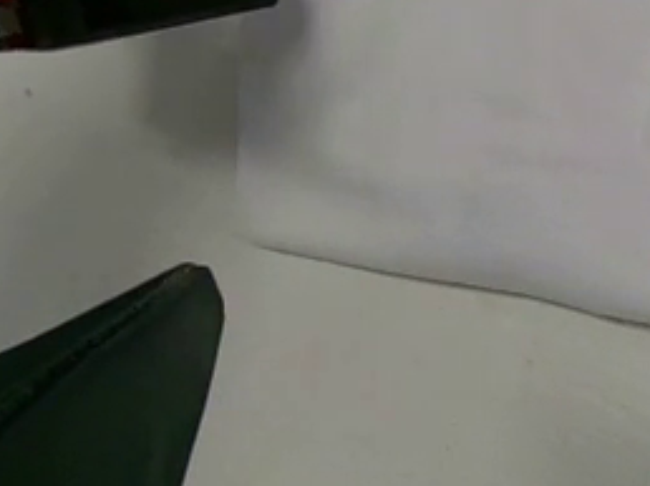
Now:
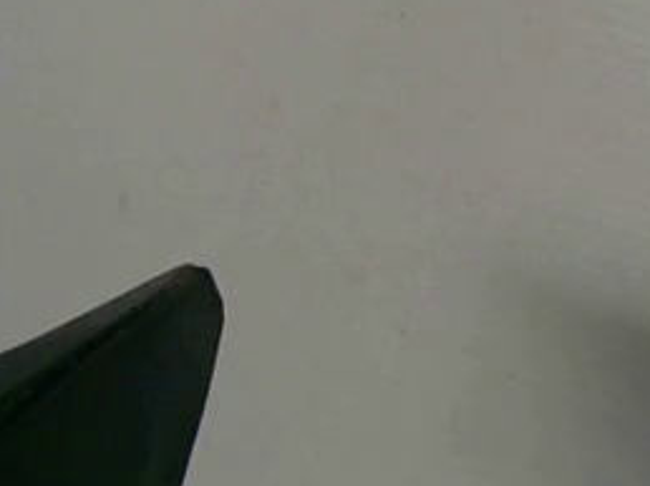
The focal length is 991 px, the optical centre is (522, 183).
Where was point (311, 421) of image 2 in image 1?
[427, 441]
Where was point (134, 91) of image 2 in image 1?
[318, 133]
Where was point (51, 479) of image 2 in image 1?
on the gripper
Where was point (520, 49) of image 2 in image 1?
out of view
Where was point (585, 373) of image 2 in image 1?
out of view
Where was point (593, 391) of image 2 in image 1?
out of view
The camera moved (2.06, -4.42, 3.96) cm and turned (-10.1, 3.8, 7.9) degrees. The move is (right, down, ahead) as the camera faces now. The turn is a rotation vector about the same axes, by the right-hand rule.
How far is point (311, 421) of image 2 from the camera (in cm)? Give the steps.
In image 1: (427, 441)
Lens distortion: small
Without the rotation = (427, 441) rotated by (10.1, -3.8, -7.9) degrees = (388, 277)
Disparity in y = 277 - 421 = -144 px
Pixels from centre = 277 - 183 = 94 px
Depth = (focal length * move down - pixels from centre * move ahead) / disparity = (991 * (-4.42) - 94 * 3.96) / (-144) = (-4380.22 - 372.24) / (-144) = -4752.46 / (-144) = 33.0 cm
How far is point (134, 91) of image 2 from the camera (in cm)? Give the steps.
In image 1: (318, 133)
Lens distortion: small
Without the rotation = (318, 133) rotated by (10.1, -3.8, -7.9) degrees = (226, -13)
Disparity in y = -13 - 91 = -104 px
Pixels from centre = -13 - 183 = -196 px
Depth = (focal length * move down - pixels from centre * move ahead) / disparity = (991 * (-4.42) - (-196) * 3.96) / (-104) = (-4380.22 - (-776.16)) / (-104) = -3604.06 / (-104) = 34.7 cm
